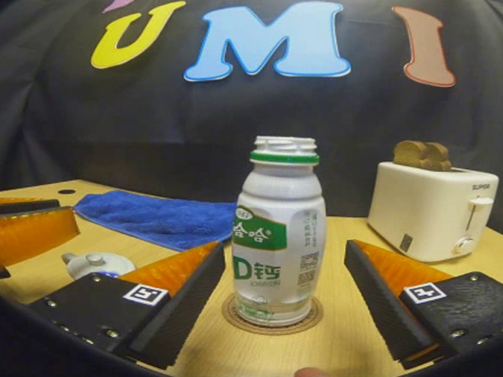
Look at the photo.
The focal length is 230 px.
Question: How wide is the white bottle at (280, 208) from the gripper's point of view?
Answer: 2.3 inches

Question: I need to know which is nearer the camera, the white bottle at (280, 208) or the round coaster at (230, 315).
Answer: The white bottle

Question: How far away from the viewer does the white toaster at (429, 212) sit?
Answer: 9.1 inches

